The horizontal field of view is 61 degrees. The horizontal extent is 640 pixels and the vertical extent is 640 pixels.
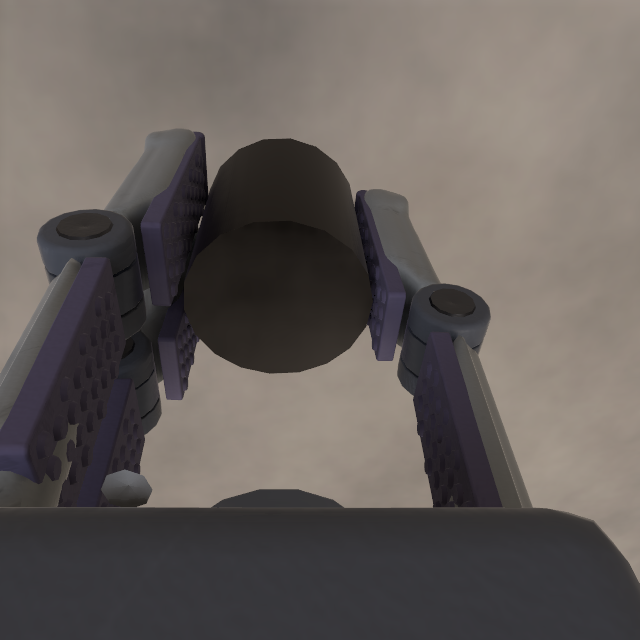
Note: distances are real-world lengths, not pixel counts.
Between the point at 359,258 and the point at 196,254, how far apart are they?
33 millimetres

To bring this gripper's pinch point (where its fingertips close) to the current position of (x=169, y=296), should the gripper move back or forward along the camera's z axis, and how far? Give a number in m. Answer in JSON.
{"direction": "back", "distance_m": 0.029}

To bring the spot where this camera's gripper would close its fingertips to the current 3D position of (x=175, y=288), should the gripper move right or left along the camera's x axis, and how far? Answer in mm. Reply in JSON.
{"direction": "left", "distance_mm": 18}

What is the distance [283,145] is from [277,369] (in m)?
0.056

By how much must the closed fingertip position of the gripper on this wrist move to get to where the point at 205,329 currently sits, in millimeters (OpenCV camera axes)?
(-15, 19, -14)

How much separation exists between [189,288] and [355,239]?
36 mm

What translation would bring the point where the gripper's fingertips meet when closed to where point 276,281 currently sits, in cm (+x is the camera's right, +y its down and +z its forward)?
(0.1, 0.9, -2.1)

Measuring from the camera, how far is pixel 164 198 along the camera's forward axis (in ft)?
0.331

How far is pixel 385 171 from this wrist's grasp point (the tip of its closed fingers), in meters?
0.115

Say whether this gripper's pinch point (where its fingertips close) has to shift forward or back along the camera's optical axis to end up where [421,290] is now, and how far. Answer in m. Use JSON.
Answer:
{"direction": "back", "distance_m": 0.027}

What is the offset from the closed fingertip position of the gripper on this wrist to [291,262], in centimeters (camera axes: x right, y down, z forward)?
(0.4, 0.5, -2.3)

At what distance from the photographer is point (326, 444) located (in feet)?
1.105

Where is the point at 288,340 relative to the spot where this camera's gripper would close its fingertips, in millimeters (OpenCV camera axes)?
(2, 21, -11)

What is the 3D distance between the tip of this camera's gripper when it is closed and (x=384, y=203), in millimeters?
28

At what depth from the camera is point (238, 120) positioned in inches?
8.42

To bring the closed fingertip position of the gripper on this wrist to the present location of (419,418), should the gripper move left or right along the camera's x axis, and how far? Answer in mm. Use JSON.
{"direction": "right", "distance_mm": 28}

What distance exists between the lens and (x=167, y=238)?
0.097m

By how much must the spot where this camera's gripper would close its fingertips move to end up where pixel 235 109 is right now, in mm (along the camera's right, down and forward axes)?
(-24, -66, 80)

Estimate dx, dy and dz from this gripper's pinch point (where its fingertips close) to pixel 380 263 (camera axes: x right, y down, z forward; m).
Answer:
(0.022, 0.005, -0.018)

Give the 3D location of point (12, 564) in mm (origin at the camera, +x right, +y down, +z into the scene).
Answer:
(-12, 9, 21)
